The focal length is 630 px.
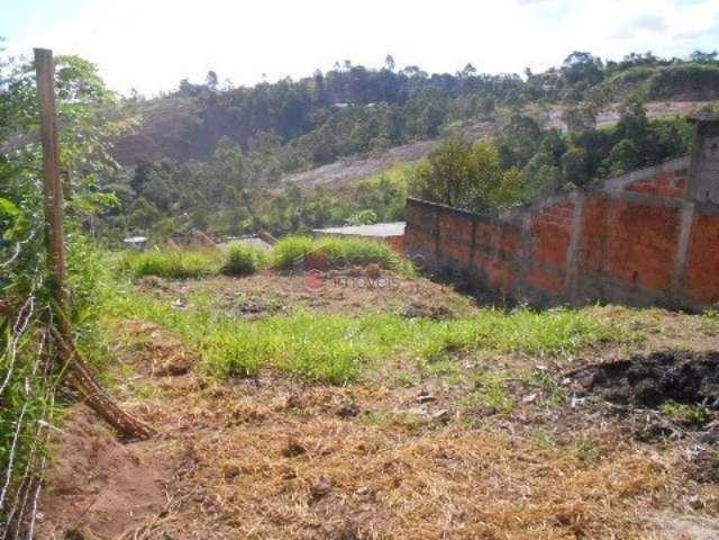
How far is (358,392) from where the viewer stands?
4.51 meters

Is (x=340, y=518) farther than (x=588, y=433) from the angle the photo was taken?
No

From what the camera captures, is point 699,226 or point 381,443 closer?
point 381,443

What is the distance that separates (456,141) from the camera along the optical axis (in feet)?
70.3

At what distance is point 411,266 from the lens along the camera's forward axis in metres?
12.3

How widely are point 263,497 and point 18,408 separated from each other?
1182 millimetres

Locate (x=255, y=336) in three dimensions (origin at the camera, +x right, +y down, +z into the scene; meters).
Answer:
(-0.92, 0.59, 5.56)

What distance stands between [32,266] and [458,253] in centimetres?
942

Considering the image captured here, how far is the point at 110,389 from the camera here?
13.6ft

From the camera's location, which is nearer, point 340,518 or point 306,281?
point 340,518

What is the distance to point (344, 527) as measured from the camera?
2.83 metres

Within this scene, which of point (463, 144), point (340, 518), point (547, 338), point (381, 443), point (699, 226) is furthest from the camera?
point (463, 144)

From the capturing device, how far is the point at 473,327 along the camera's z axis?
5.96 meters

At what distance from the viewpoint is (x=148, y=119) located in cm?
6288

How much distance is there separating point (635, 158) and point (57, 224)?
22284mm

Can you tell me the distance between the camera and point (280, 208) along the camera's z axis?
34906 millimetres

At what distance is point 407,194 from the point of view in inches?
1174

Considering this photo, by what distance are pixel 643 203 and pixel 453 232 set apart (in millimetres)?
4603

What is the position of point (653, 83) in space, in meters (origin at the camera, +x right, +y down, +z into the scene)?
(20.75, -13.13, 44.53)

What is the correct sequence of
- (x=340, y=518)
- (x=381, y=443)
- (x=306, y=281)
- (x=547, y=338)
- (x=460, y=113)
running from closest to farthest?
(x=340, y=518) → (x=381, y=443) → (x=547, y=338) → (x=306, y=281) → (x=460, y=113)

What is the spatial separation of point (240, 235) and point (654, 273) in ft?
82.7

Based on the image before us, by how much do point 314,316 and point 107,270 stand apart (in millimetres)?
3030

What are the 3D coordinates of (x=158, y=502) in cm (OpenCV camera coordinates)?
(-97, 112, 304)
